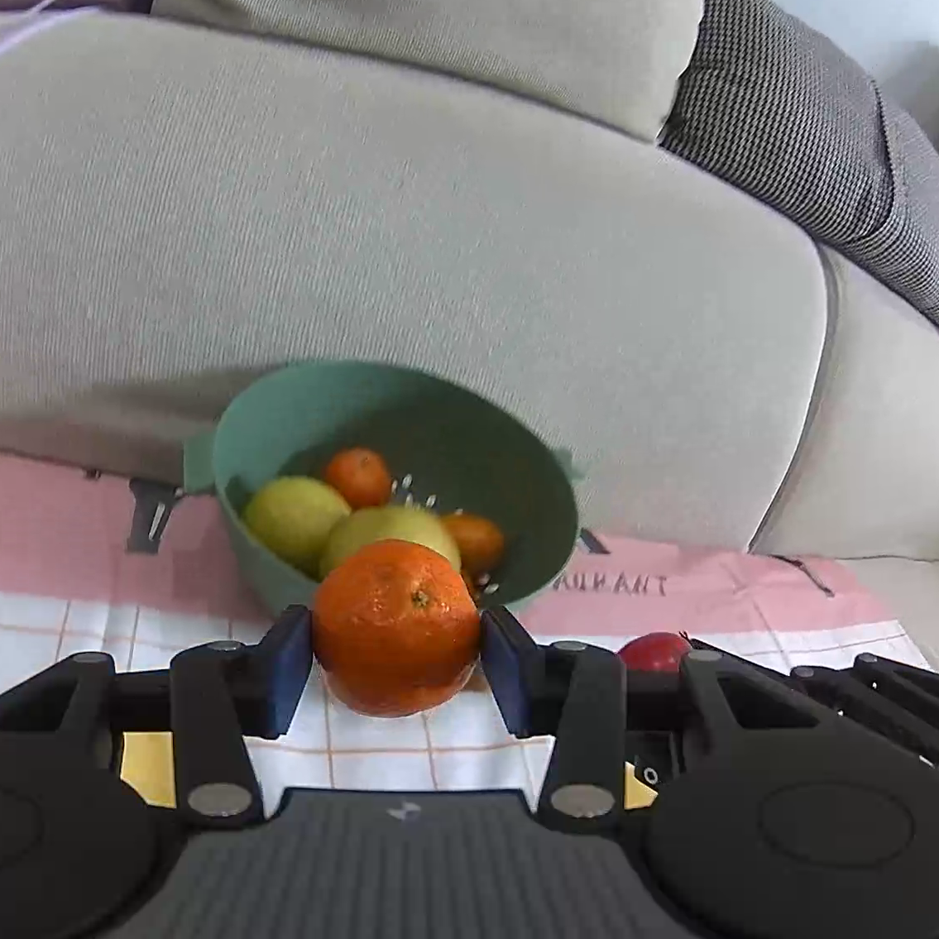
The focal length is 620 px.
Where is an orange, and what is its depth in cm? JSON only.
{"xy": [392, 614], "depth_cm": 13.4}
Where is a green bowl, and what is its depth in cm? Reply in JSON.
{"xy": [466, 453], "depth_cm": 40.2}
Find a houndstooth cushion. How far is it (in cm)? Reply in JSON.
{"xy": [778, 113], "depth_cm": 41.0}
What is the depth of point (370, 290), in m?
0.374
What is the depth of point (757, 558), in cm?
52.0
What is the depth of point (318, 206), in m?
0.350
